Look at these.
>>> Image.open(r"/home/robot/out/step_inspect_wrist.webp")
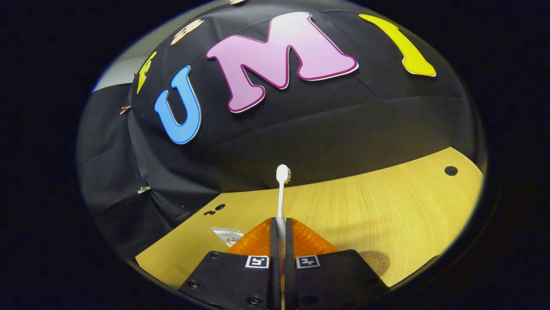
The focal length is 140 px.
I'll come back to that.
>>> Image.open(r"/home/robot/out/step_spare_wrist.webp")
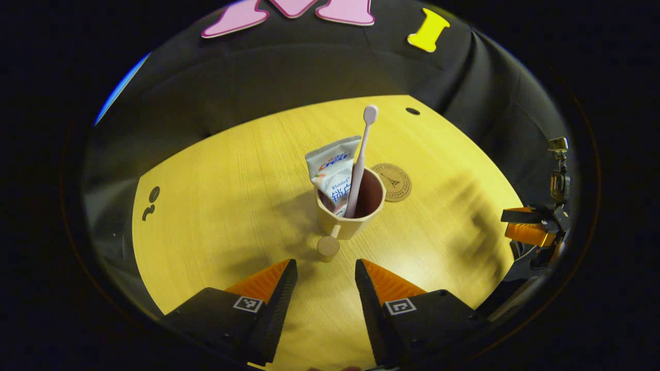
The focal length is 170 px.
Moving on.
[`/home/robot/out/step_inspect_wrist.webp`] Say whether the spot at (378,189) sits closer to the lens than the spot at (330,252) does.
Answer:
No.
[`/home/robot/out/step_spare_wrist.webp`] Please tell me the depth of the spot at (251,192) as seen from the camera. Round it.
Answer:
28 centimetres or so.
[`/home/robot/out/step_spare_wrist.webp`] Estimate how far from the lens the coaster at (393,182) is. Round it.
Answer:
That's 30 centimetres.
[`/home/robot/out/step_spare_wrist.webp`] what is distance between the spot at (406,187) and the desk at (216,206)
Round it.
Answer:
Somewhere around 37 centimetres.
